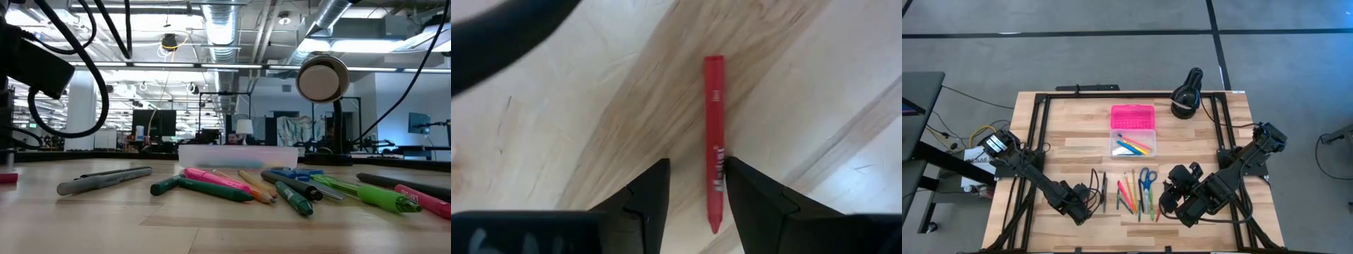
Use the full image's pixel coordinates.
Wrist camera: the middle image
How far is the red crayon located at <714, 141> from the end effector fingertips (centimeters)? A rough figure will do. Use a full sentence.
Right now, the red crayon located at <714, 141> is 2 cm from the gripper tips.

